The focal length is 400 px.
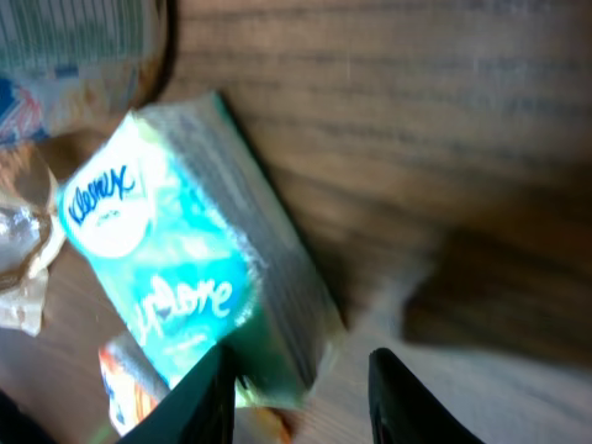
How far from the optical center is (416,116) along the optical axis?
0.246 ft

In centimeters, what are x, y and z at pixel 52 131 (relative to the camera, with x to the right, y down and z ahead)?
(-5.5, -2.0, 9.2)

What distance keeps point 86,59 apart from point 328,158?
2.09 inches

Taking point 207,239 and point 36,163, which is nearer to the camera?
point 207,239

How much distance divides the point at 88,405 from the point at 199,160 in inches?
10.83

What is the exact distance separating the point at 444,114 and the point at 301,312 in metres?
0.051

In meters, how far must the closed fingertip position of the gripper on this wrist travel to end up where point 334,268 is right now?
0.025

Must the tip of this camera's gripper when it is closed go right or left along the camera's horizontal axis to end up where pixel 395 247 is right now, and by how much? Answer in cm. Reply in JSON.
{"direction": "right", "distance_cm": 1.9}

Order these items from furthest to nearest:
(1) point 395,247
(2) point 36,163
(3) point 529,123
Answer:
(2) point 36,163 > (1) point 395,247 > (3) point 529,123

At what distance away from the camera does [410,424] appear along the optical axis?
0.199ft

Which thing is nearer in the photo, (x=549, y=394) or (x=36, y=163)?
(x=549, y=394)

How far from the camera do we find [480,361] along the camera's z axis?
90mm

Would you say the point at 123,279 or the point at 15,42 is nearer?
the point at 15,42

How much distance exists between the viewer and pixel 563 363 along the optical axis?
0.079 meters

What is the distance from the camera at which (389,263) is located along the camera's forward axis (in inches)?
3.64

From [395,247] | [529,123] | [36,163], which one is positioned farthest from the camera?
[36,163]

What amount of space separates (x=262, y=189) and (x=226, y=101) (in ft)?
0.081

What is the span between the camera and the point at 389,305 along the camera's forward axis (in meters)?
0.098

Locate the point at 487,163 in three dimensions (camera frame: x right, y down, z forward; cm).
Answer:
(3.5, -1.1, 7.1)

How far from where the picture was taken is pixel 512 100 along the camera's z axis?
65 millimetres

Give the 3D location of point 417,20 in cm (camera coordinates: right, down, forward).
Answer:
(2.1, -3.5, 6.8)

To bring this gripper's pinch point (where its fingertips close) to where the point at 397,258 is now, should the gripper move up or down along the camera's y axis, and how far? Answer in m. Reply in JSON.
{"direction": "up", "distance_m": 0.026}

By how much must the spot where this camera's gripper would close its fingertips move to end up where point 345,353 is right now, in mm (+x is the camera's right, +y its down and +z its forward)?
(11, 3, 19)

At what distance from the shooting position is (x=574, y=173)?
64mm

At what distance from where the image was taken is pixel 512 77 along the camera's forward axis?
0.209ft

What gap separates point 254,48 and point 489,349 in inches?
3.34

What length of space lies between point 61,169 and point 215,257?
0.332 ft
